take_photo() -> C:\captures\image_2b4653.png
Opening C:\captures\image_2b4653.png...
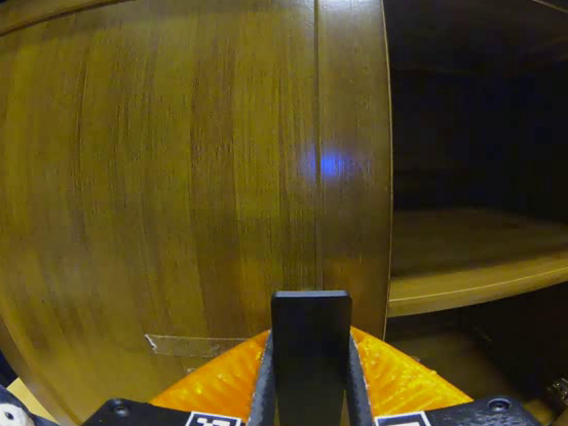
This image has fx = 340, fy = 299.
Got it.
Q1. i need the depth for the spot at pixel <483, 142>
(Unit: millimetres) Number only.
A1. 426

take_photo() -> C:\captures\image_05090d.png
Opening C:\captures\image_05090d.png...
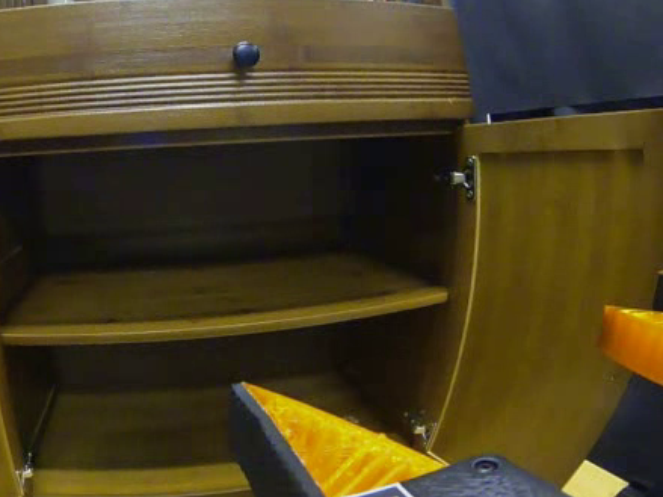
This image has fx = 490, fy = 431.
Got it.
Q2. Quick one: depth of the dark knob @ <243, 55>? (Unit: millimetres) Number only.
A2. 397

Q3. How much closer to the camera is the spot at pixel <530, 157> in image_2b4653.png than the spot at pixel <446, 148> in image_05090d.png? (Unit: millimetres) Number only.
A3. 233

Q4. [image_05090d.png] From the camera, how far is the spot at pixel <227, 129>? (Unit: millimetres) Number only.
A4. 421

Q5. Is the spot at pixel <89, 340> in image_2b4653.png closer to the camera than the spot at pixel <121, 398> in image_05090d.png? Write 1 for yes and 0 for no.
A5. 1

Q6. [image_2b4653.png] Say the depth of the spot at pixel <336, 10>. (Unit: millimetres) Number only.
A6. 119

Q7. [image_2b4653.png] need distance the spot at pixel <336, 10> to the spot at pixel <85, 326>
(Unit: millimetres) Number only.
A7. 222

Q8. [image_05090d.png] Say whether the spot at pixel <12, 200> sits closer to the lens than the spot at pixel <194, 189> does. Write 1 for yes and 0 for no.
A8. 1

